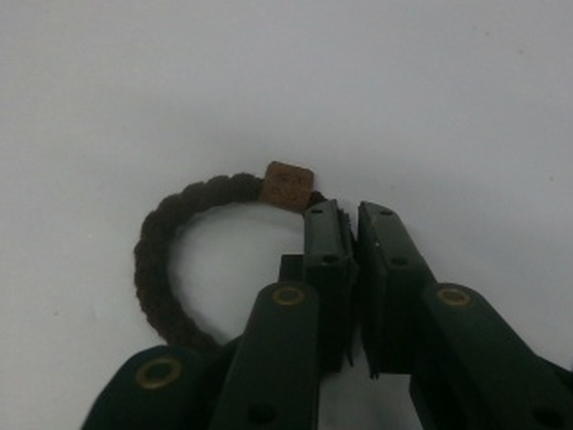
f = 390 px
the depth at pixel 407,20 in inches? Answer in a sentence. Relative to the camera, pixel 407,20 sits at a depth of 6.0 inches.
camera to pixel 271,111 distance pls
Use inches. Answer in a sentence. The distance between the lens and pixel 271,111 is 5.3 inches.
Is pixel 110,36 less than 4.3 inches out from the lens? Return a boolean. False
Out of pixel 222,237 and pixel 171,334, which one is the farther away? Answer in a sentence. In terms of distance to the camera, between pixel 222,237 and pixel 171,334 the larger belongs to pixel 222,237.
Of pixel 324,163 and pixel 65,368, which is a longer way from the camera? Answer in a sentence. Between pixel 324,163 and pixel 65,368, the more distant from the lens is pixel 324,163.
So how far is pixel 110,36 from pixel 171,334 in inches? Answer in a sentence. Going straight from pixel 110,36 to pixel 171,334 covers 4.5 inches.
